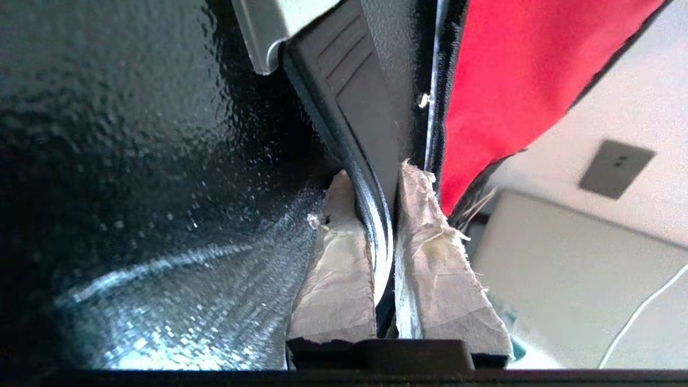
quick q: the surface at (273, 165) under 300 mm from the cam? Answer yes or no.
Yes
